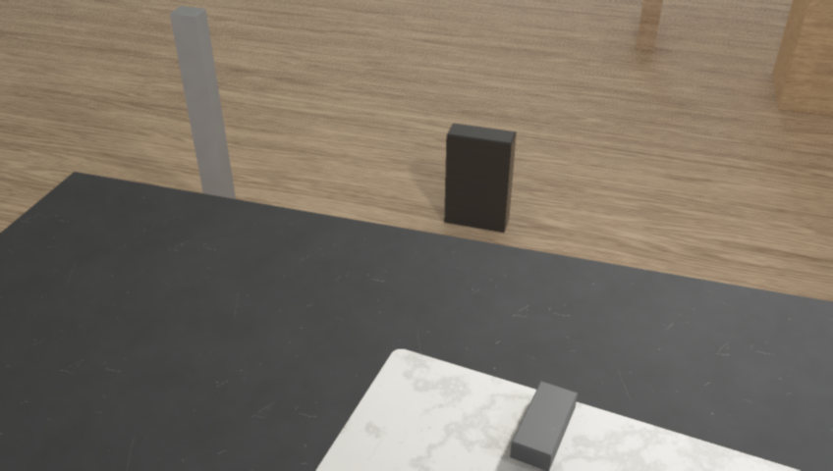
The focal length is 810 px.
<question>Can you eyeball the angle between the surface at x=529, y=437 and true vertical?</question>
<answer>90 degrees</answer>
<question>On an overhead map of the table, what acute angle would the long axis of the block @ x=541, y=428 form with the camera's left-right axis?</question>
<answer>65 degrees</answer>
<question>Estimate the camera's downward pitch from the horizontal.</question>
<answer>36 degrees</answer>
